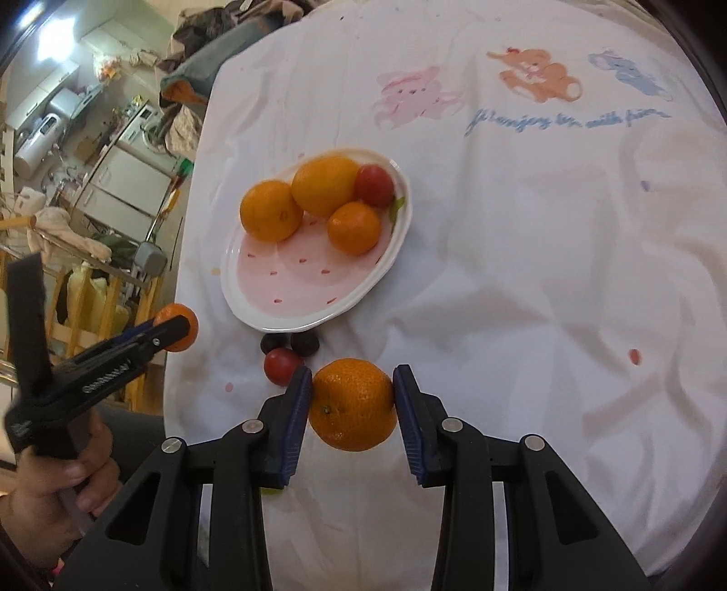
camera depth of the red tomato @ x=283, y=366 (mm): 207
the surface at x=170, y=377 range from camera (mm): 267
